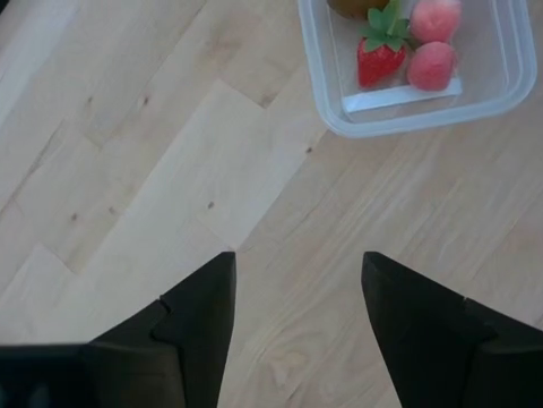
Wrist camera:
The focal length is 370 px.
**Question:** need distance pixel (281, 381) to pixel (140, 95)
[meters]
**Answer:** My estimate is 0.245 m.

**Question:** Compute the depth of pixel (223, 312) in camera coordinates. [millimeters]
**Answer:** Its depth is about 86 mm.

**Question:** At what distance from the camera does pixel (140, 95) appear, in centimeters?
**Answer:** 29.5 cm or so.

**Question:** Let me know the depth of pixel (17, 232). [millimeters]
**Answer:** About 305 mm from the camera.

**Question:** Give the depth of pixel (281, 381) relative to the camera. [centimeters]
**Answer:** 26.1 cm, roughly.

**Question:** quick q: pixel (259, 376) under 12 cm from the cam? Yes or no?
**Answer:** no

